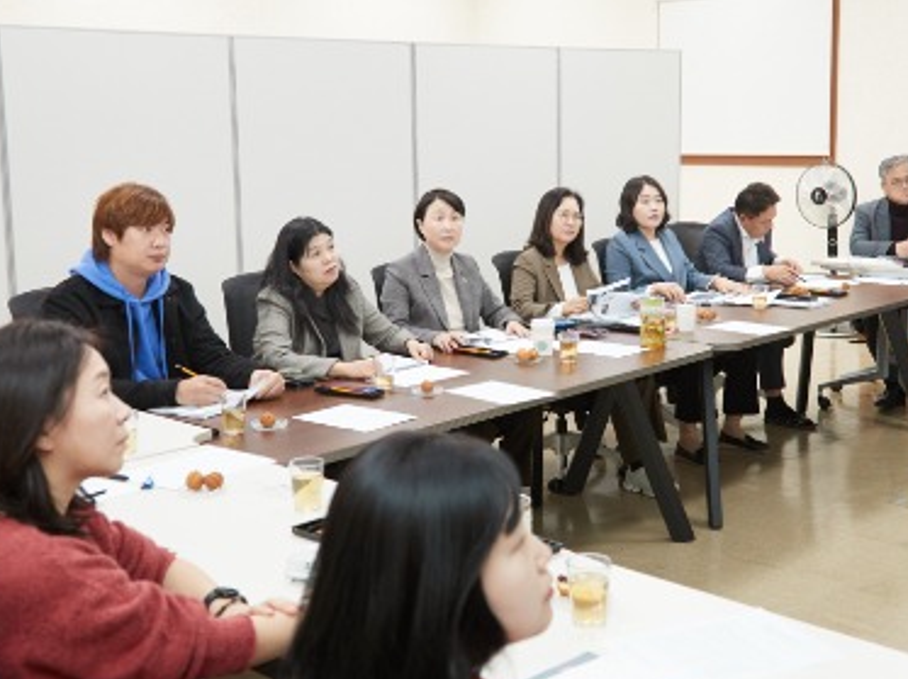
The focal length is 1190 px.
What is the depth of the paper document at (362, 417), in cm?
331.1
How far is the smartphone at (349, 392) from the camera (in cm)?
360.8
